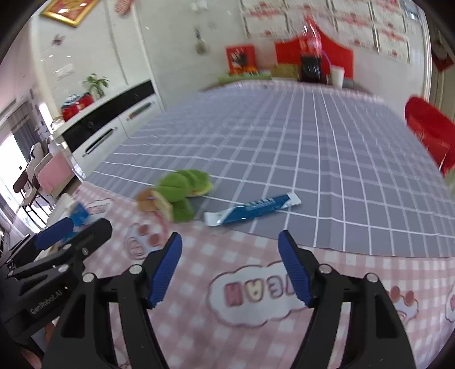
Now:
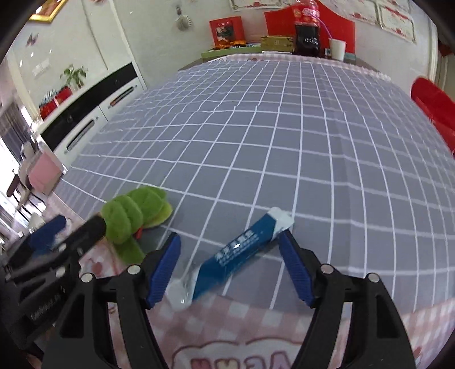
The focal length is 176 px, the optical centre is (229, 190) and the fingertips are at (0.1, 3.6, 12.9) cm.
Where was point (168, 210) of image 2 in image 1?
[209, 186]
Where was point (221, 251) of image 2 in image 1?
[250, 202]
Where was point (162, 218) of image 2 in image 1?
[205, 190]
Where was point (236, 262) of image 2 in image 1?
[260, 210]
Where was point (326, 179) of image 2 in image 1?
[316, 169]
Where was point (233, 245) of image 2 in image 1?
[259, 201]
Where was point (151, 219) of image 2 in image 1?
[198, 189]
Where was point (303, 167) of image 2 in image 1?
[300, 163]
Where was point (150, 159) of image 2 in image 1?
[187, 157]
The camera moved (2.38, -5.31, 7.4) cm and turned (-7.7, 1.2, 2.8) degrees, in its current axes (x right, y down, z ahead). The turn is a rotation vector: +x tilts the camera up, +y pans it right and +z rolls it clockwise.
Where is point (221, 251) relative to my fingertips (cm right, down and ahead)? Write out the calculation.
Match in image 1: (250, 202)
Lens distortion: small
Without the rotation = (250, 202) rotated by (7.7, -1.2, -2.8) degrees = (246, 177)
Disparity in y = 177 - 251 = -74 px
Pixels from centre = 177 - 190 = -13 px
Depth = (focal length × move down - pixels from centre × move ahead) / disparity = (176 × (-5.31) - (-13) × 7.4) / (-74) = (-934.56 - (-96.2)) / (-74) = -838.36 / (-74) = 11.3 cm
Right of the camera ≈ -0.5 cm
Down from the camera ≈ 4.1 cm
Offset = (right, down, depth) - fingertips = (-0.5, 4.1, 11.3) - (0.1, 3.6, 12.9) = (-0.6, 0.5, -1.6) cm
Would closing now pinch that exact spot? yes
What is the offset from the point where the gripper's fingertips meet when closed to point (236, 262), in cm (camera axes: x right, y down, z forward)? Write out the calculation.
Match in image 1: (260, 210)
Lens distortion: small
Without the rotation = (260, 210) rotated by (7.7, -1.2, -2.8) degrees = (256, 185)
Disparity in y = 185 - 262 = -77 px
Pixels from centre = 185 - 190 = -5 px
Depth = (focal length × move down - pixels from centre × move ahead) / disparity = (176 × (-5.31) - (-5) × 7.4) / (-77) = (-934.56 - (-37)) / (-77) = -897.56 / (-77) = 11.7 cm
Right of the camera ≈ 0.5 cm
Down from the camera ≈ 5.1 cm
Offset = (right, down, depth) - fingertips = (0.5, 5.1, 11.7) - (0.1, 3.6, 12.9) = (0.4, 1.5, -1.2) cm
Would closing now pinch that exact spot? maybe
